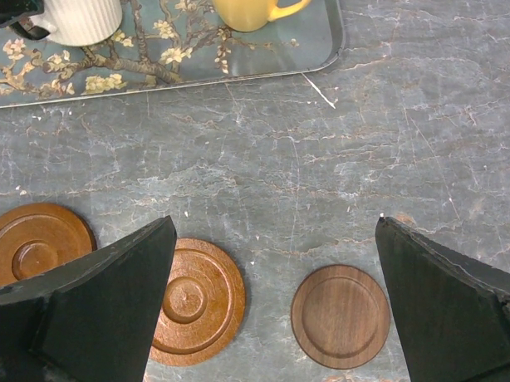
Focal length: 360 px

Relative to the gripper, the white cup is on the left.
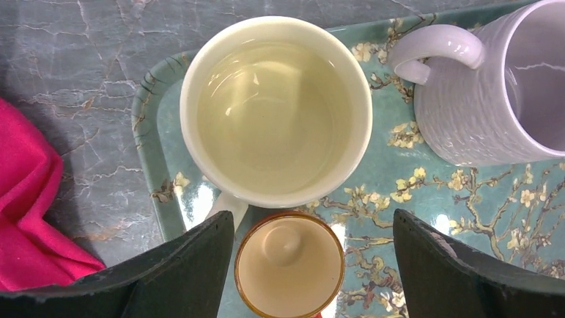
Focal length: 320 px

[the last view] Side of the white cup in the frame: right.
